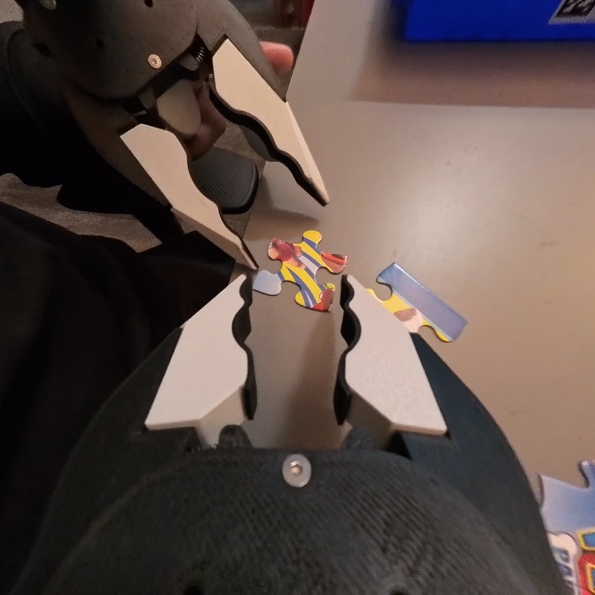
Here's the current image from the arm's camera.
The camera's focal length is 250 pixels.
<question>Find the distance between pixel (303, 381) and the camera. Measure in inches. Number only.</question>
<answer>6.3</answer>
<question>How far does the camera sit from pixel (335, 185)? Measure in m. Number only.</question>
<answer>0.201</answer>
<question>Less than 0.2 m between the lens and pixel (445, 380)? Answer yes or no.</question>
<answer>Yes.</answer>
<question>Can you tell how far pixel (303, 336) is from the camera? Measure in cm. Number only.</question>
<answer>16.8</answer>
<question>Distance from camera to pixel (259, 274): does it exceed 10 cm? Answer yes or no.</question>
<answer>Yes.</answer>
